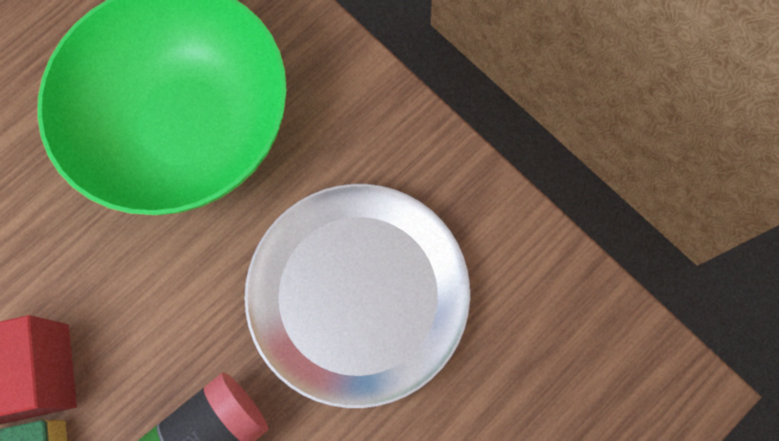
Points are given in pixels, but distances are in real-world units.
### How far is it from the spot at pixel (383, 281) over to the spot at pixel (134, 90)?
0.25m.

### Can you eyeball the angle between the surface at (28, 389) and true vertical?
89°.

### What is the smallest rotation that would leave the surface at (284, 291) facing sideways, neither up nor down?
90°.

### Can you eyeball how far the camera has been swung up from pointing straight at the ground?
15°.

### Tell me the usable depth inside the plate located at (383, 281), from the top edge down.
0.01m.

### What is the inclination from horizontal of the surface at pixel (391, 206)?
28°.

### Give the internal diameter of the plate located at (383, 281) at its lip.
0.16m.

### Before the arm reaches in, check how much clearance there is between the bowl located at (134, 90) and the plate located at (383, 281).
0.04m.

